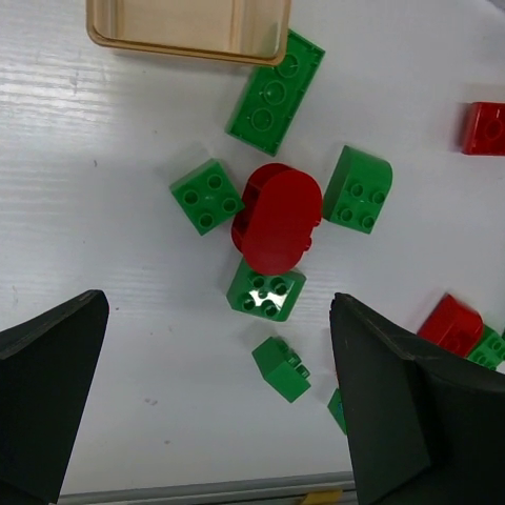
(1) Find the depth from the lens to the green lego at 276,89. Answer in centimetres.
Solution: About 23.2 centimetres
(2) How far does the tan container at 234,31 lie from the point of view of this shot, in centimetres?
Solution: About 22.5 centimetres
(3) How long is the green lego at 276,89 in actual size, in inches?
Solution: About 2.5 inches
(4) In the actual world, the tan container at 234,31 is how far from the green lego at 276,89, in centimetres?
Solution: About 3.9 centimetres
